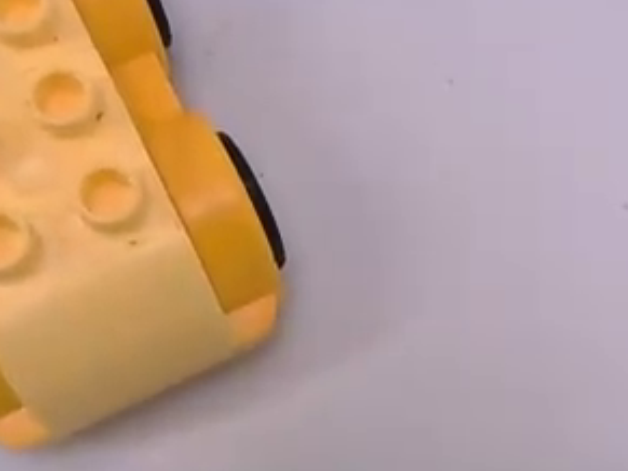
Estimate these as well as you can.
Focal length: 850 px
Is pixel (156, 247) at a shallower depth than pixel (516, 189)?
yes

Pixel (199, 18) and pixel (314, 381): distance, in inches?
3.1

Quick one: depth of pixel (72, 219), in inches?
5.0

